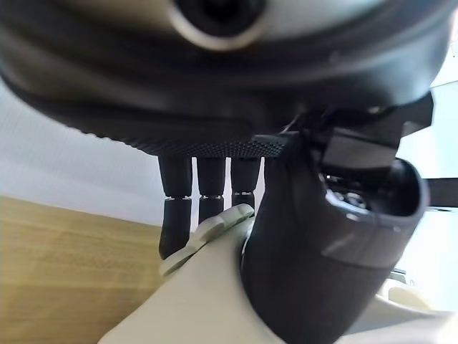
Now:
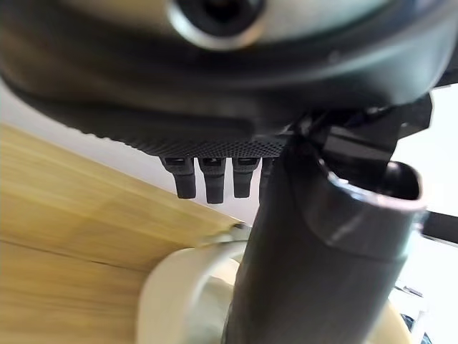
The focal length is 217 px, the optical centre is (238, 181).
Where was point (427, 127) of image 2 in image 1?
on the gripper
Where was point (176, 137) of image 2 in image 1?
on the gripper
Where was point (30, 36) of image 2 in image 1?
on the gripper
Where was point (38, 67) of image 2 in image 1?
on the gripper
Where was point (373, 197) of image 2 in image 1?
moved
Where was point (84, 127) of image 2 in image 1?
on the gripper
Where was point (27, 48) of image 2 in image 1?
on the gripper
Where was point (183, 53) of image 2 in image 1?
on the gripper
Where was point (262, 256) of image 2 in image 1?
on the gripper
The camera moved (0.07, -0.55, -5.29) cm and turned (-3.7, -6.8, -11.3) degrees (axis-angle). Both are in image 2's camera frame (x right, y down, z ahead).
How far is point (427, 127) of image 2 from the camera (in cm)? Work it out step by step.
In image 1: it moves with the camera, so can't triangulate
Estimated depth ≈ 6.2 cm
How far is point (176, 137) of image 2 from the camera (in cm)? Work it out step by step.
In image 1: it moves with the camera, so can't triangulate
Estimated depth ≈ 7.0 cm
